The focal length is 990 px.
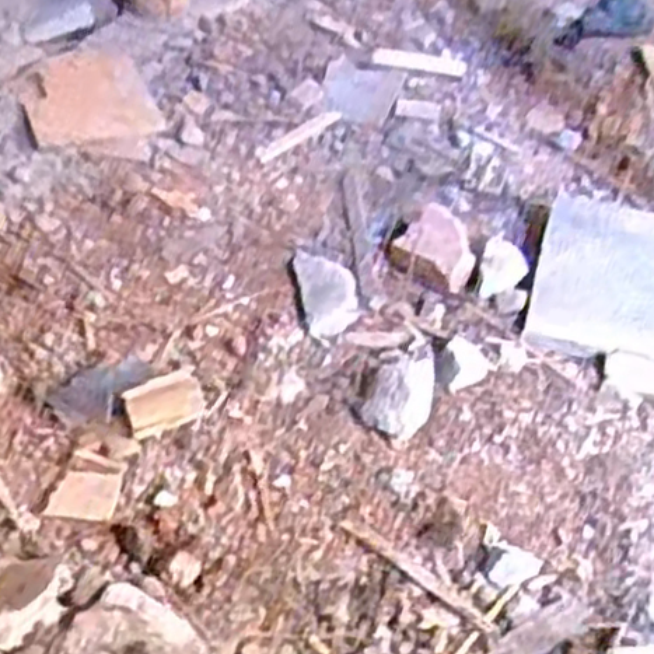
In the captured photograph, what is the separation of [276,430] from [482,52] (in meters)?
0.568

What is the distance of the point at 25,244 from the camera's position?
93.9 cm

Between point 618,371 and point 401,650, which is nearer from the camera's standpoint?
point 401,650

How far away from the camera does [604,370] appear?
82.4 centimetres

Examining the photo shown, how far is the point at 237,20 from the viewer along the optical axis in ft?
3.926

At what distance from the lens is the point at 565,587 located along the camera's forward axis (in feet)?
2.288

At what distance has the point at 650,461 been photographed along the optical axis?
77.5cm

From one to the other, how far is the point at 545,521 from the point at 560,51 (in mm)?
614

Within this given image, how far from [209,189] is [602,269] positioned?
1.301ft

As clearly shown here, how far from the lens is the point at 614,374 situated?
2.691ft

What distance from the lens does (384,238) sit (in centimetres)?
93.5

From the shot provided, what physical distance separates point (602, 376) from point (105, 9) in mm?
744

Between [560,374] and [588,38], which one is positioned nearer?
[560,374]

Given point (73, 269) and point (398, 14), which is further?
point (398, 14)

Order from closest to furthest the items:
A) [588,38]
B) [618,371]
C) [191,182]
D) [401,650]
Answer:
[401,650] < [618,371] < [191,182] < [588,38]

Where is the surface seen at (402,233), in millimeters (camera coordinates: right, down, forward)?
(70, -87, 920)

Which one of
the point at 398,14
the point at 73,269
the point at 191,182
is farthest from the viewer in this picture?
the point at 398,14

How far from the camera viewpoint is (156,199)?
3.252 ft

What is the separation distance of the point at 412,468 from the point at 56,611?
0.923ft

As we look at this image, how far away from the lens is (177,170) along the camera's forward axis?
1029 millimetres

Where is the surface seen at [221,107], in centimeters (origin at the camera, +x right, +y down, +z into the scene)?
(-11.3, -23.8, 109.3)

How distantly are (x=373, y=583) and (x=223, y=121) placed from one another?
0.572 m

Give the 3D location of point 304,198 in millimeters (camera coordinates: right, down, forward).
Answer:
(-22, -128, 996)
